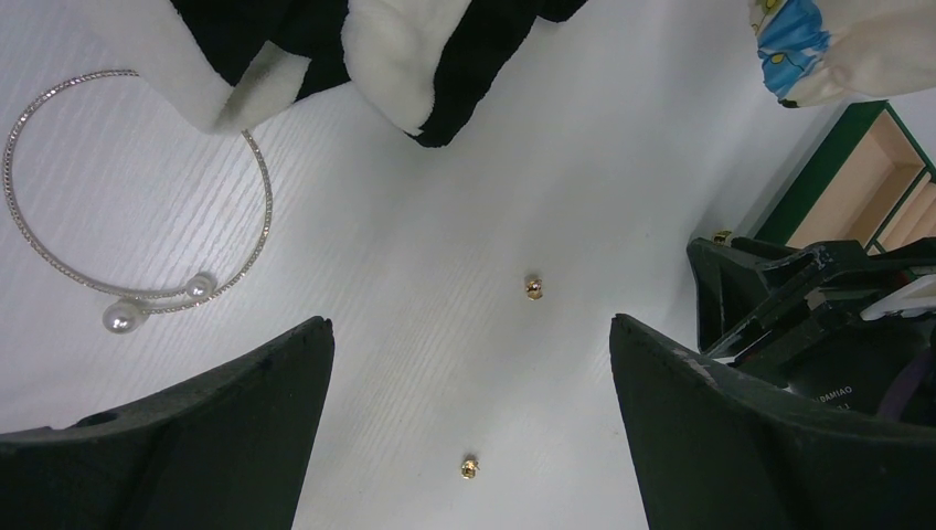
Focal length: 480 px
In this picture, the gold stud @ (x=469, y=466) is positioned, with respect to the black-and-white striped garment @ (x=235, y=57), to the right.
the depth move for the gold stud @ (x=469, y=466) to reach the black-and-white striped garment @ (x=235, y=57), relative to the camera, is closer
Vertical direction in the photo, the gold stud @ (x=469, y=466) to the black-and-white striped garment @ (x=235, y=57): up.
